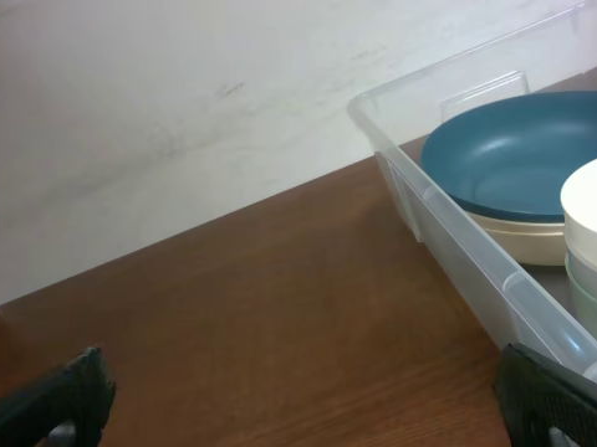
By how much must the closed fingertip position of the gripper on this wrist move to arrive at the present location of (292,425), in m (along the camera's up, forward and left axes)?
(-0.109, 0.189, 0.005)

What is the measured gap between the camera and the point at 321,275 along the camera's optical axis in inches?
16.56

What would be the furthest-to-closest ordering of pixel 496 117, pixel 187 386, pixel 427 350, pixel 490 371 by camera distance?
pixel 496 117
pixel 187 386
pixel 427 350
pixel 490 371

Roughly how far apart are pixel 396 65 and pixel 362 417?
468mm

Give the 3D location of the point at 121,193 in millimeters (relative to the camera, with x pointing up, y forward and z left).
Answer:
(46, 617, 268)

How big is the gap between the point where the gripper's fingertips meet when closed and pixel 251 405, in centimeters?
24.4

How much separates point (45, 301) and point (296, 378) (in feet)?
1.647

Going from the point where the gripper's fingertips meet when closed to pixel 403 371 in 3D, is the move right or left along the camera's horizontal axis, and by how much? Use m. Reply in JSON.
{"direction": "right", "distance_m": 0.074}

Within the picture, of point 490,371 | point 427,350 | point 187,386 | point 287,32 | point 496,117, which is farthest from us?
point 287,32

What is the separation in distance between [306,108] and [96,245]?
1.308 ft

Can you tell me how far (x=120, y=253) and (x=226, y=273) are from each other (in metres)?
0.268

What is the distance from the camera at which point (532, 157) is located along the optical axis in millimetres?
386

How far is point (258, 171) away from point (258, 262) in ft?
0.597

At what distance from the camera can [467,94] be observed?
1.340 feet

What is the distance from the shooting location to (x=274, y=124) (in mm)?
588

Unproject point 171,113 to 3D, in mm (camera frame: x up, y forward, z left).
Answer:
(155, 570, 179)

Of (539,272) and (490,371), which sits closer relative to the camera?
(490,371)

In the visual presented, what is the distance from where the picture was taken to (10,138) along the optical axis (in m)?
0.570

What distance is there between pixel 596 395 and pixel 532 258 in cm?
24.4

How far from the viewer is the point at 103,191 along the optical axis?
2.018 feet

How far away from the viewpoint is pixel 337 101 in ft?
1.903

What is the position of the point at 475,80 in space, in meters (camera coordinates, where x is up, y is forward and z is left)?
(0.145, 0.402, -0.179)

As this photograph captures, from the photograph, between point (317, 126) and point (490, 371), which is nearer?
point (490, 371)

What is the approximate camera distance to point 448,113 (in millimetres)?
416

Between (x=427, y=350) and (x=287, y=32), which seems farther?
(x=287, y=32)

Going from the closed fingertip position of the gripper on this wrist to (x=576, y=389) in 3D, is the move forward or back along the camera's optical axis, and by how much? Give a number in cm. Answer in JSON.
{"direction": "back", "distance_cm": 2.7}

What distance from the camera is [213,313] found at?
435 millimetres
